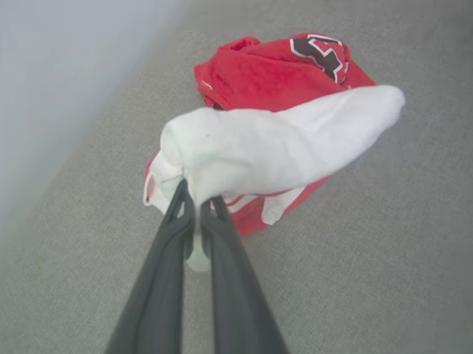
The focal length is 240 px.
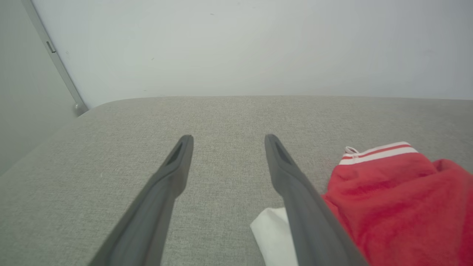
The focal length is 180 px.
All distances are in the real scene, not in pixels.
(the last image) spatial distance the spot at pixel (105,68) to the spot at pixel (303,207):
30 in
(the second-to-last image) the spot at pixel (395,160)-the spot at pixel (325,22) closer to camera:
The spot at pixel (395,160)
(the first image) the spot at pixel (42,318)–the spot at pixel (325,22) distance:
21 in
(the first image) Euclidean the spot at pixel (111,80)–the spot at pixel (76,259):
16 in
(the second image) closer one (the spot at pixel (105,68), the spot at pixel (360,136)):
The spot at pixel (360,136)
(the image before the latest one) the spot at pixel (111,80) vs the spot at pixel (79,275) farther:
The spot at pixel (111,80)
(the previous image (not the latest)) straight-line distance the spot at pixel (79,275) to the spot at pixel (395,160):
15 in
